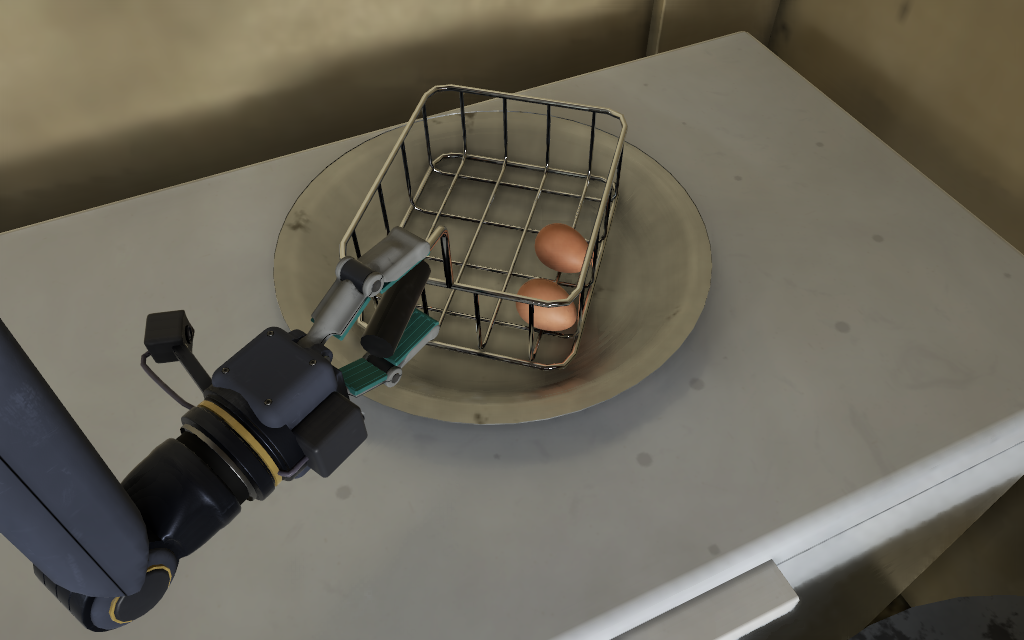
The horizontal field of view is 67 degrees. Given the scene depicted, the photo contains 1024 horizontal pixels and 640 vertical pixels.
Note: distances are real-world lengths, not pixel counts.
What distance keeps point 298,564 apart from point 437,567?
103 millimetres

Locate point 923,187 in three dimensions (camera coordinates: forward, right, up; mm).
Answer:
(839, 445, 143)

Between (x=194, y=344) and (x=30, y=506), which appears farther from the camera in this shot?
(x=194, y=344)

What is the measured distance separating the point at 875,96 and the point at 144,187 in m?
1.000

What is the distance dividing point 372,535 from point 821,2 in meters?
0.996

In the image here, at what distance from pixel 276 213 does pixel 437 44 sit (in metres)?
0.365

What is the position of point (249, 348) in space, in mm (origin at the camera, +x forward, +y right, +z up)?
(430, -145, -16)

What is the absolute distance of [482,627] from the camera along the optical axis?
54.3cm

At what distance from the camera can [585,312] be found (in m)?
0.697

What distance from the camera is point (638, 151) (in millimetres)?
821

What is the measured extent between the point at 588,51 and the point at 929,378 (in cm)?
69.7

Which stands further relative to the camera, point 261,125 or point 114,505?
point 261,125

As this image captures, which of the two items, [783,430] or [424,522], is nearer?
[424,522]

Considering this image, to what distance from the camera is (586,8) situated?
43.03 inches

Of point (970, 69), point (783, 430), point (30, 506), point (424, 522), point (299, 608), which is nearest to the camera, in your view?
point (30, 506)

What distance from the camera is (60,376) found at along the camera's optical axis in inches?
26.84

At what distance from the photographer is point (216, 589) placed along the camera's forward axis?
1.840 ft

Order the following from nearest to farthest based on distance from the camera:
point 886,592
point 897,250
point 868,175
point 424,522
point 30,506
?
point 30,506 → point 424,522 → point 897,250 → point 868,175 → point 886,592

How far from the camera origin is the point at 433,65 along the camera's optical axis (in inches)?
41.42

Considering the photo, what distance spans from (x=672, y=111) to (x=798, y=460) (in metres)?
0.473

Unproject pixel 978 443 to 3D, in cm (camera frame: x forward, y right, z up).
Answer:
(64.1, 38.5, -10.2)

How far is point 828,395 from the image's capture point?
26.27 inches

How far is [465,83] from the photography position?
1095mm
